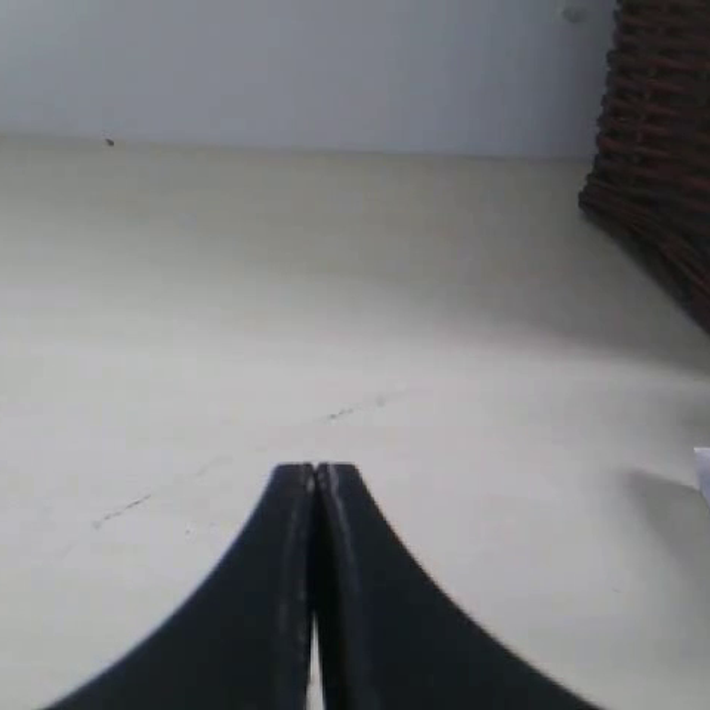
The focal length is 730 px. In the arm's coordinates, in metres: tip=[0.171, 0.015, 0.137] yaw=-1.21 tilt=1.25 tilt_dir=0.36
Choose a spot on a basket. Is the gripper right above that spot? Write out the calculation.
Basket: at (707, 161)
Where the gripper would land: below the image
Error right in the image: about 0.228 m
Error up in the image: about 0.316 m
Image right, in the arm's axes = (cos(yaw), sin(yaw)) = (cos(-1.21), sin(-1.21)) = (0.353, -0.936)
Image up, in the arm's axes = (-sin(yaw), cos(yaw)) = (0.936, 0.353)
Move = error right * image right + error up * image up = 0.228 * (0.353, -0.936) + 0.316 * (0.936, 0.353) = (0.376, -0.102) m
Goal = tip + move = (0.171, 0.015) + (0.376, -0.102) = (0.547, -0.087) m
Distance to move = sqrt(0.376^2 + (-0.102)^2) = 0.390 m
Lined up (within 0.02 m)? 0.390 >= 0.02, so no
